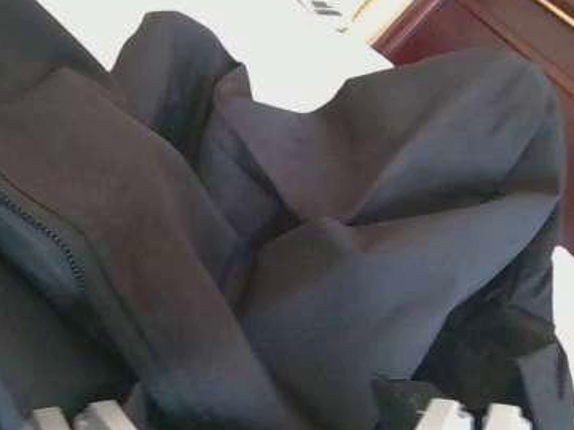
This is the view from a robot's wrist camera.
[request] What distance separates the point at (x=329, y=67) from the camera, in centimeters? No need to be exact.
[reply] Roughly 115 cm.
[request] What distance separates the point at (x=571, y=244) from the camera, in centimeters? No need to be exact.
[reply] Roughly 175 cm.
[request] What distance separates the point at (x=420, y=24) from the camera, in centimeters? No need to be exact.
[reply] Roughly 227 cm.
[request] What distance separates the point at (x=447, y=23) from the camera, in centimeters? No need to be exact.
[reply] Roughly 220 cm.
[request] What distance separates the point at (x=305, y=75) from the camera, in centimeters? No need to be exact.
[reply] Roughly 108 cm.
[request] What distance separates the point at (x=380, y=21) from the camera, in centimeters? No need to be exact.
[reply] Roughly 246 cm.
